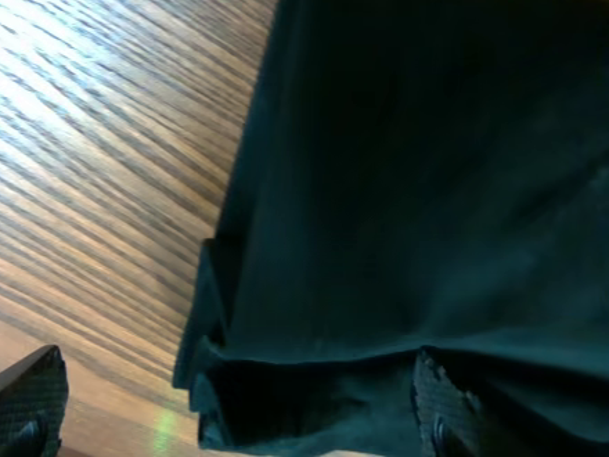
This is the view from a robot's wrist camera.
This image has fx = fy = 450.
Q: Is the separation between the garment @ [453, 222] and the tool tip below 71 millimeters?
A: yes
